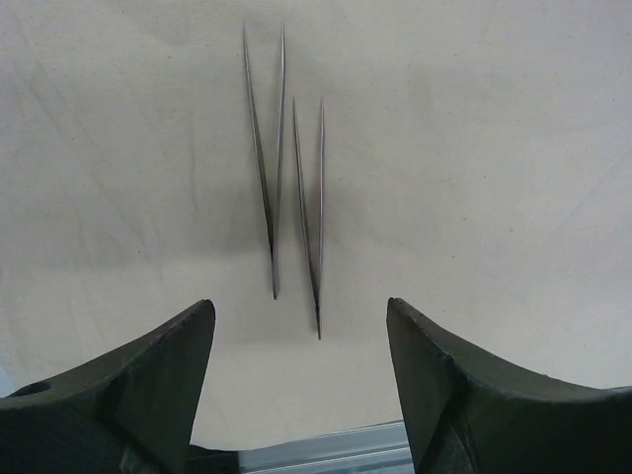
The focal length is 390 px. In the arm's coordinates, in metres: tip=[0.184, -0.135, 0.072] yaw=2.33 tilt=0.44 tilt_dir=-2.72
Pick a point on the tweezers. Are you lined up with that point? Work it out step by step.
Tweezers: pixel (314, 264)
Going straight down, the gripper lands at: (288, 239)
Gap right in the picture ≈ 0.013 m
Gap up in the picture ≈ -0.015 m
Picture right, in the arm's axes = (cos(yaw), sin(yaw)) = (cos(2.33), sin(2.33)) = (-0.688, 0.725)
Picture up, in the arm's axes = (-sin(yaw), cos(yaw)) = (-0.725, -0.688)
Move = gap right × picture right + gap up × picture up = 0.013 × (-0.688, 0.725) + (-0.015) × (-0.725, -0.688) = (0.002, 0.020) m
Target = tip + move = (0.184, -0.135) + (0.002, 0.020) = (0.186, -0.115) m
Length of the move = √(0.002² + 0.020²) = 0.02010 m
Lined up (within 0.02 m)? 0.02010 ≥ 0.02, so no
